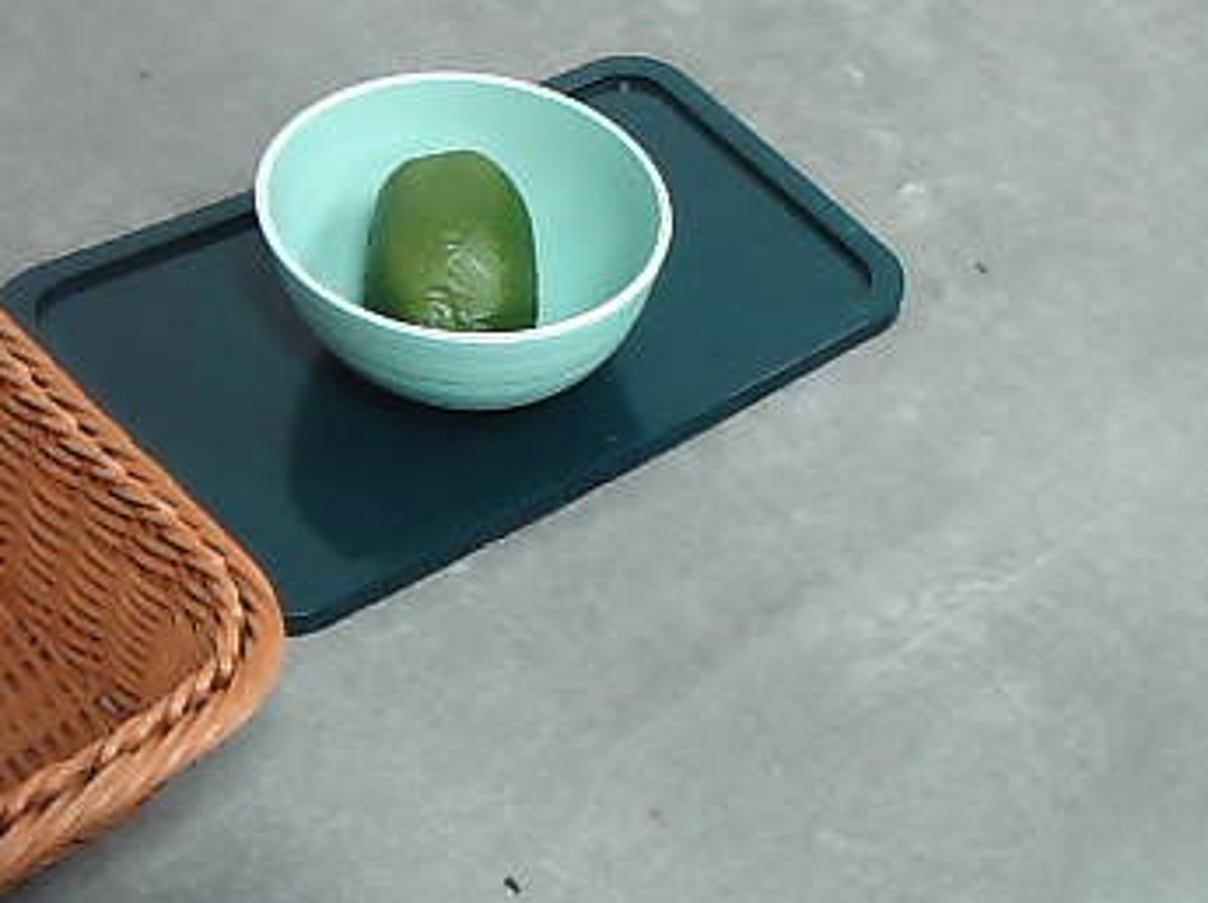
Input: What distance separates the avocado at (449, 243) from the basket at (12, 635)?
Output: ~6.6 inches
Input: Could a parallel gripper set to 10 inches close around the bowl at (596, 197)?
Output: yes
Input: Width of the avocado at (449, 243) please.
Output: ~1.9 inches
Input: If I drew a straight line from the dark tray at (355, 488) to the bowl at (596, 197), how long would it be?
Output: ~4.9 inches
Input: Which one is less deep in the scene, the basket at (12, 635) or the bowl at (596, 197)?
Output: the basket
